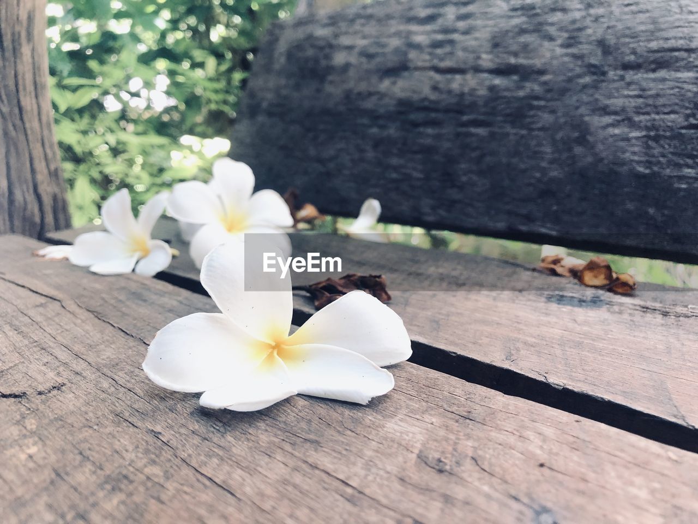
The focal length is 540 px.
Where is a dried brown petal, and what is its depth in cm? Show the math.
Pixel: (346, 287)
Endpoints: (294, 289), (386, 284)
Apparent span = sqrt((386 - 294)^2 + (289 - 284)^2) = 92 px
Actual span: about 3.5 cm
Depth = focal length * actual span / apparent span = 540 * 3.5 / 92 = 20.5 cm
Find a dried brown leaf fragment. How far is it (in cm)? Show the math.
Pixel: (589, 272)
Endpoints: (540, 259), (637, 286)
Apparent span = sqrt((637 - 540)^2 + (286 - 259)^2) = 101 px
Actual span: about 4.4 cm
Depth = focal length * actual span / apparent span = 540 * 4.4 / 101 = 23.5 cm
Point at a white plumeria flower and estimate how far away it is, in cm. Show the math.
Pixel: (266, 346)
Endpoints: (156, 338), (411, 351)
Apparent span = sqrt((411 - 156)^2 + (351 - 338)^2) = 255 px
Actual span: about 7.1 cm
Depth = focal length * actual span / apparent span = 540 * 7.1 / 255 = 15.0 cm
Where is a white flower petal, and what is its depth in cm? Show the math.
Pixel: (357, 328)
Endpoints: (303, 324), (409, 337)
Apparent span = sqrt((409 - 303)^2 + (337 - 324)^2) = 107 px
Actual span: about 3.0 cm
Depth = focal length * actual span / apparent span = 540 * 3.0 / 107 = 15.1 cm
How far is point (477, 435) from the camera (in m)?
0.13
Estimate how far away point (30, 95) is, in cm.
29.3
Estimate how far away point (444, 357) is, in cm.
17.1
